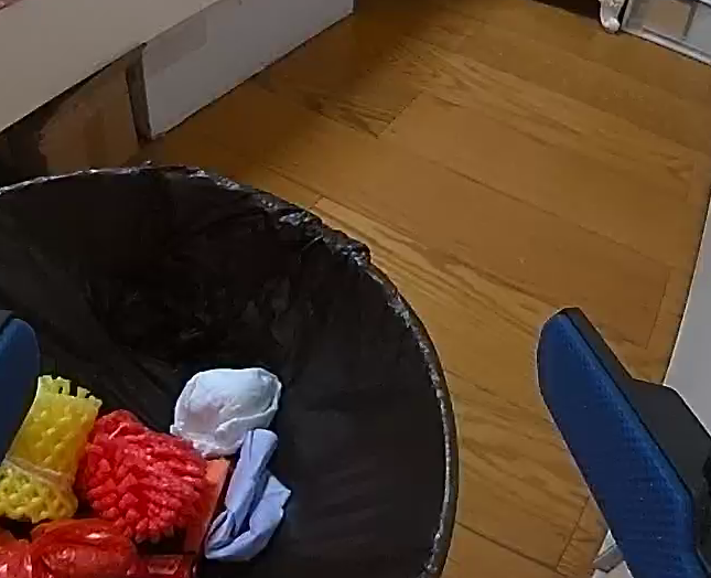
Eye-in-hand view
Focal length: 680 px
The actual distance between the spot at pixel [699, 266] and the spot at pixel [463, 372] is close to 45.9 centimetres.
As the crow flies, the spot at pixel [379, 533] to the spot at pixel [454, 280] is 81.6 centimetres.
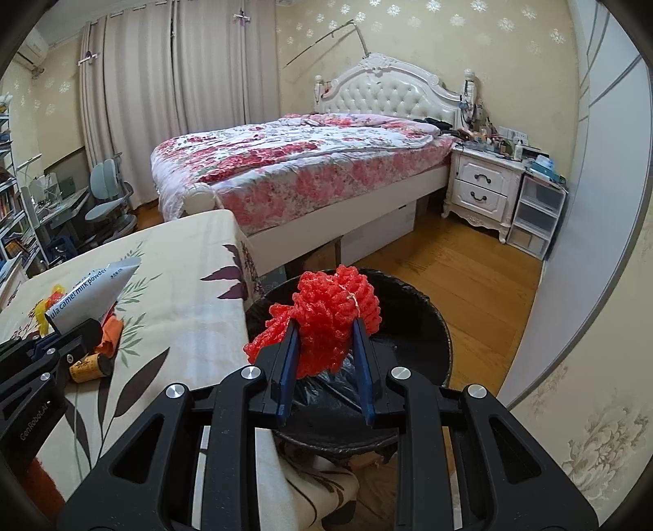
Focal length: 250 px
The actual distance between the spot at pixel [185, 414] and the spot at pixel [434, 280] is close to 130.8 centimetres.
As the crow flies, the spot at pixel [140, 128] to the spot at pixel [436, 132] is 286.7 centimetres.
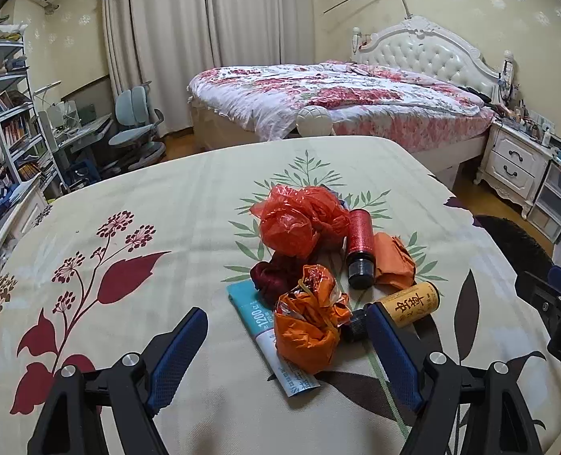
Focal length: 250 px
The actual distance between the spot at pixel [232, 291] and the spot at pixel [171, 99] is close to 286.2 centimetres.
As the crow flies, the spot at pixel [211, 119] to the spot at pixel [208, 173] is 127.3 centimetres.
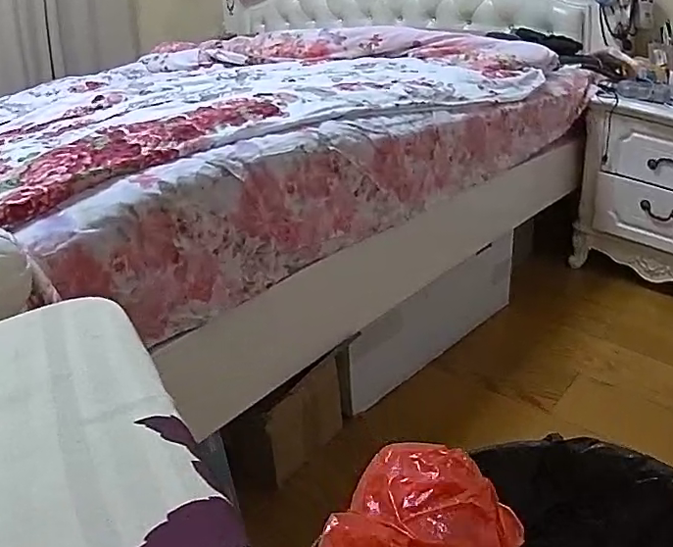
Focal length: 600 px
The actual distance between the spot at pixel [310, 346] and the spot at pixel [588, 177] is close to 116.3 centimetres.
As the crow flies, the spot at pixel [544, 378] to the spot at pixel [589, 3] is 137.0 centimetres.
